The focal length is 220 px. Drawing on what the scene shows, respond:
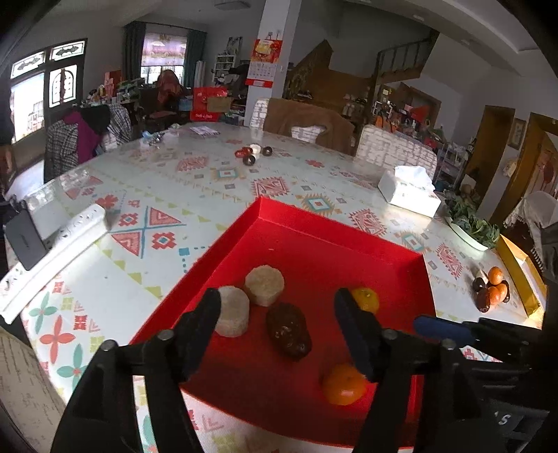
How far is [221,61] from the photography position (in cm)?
459.6

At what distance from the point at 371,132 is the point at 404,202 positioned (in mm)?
571

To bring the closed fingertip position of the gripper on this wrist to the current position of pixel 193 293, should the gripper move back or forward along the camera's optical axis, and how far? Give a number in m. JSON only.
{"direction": "forward", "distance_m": 0.048}

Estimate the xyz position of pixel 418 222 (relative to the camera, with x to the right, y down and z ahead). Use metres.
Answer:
(0.302, -0.026, 0.390)

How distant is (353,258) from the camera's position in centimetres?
26.2

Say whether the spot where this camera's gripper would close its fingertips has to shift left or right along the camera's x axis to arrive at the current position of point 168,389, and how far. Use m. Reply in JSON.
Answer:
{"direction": "left", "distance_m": 0.032}

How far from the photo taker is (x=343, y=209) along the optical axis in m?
0.36

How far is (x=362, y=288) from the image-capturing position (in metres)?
0.19

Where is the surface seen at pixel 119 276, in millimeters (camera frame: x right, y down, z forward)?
(-169, 44, 179)

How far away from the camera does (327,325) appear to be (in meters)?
0.18

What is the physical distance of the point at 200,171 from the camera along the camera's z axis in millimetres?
392

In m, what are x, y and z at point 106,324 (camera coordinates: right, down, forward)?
(-0.157, 0.081, 0.136)

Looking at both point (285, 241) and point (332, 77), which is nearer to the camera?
point (285, 241)

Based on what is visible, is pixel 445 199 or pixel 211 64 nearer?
pixel 445 199

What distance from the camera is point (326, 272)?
0.24 metres

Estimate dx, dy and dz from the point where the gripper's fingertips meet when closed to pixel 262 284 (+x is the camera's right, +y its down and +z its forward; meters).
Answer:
(-0.013, 0.007, 0.051)

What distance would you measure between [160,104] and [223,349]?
369.7 centimetres

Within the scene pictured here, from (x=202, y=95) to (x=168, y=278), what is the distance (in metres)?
2.82

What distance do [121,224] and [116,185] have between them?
0.14m

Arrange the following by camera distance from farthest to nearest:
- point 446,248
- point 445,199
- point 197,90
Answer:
point 197,90 → point 445,199 → point 446,248

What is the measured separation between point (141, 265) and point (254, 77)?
8.920 ft

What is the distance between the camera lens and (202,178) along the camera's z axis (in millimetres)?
369

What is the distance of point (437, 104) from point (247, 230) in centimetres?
519.2

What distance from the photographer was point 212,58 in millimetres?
4593

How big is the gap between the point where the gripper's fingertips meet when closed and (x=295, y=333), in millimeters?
45

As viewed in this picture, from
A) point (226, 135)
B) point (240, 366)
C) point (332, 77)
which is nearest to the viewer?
point (240, 366)

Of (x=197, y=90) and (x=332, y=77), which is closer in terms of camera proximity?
(x=197, y=90)
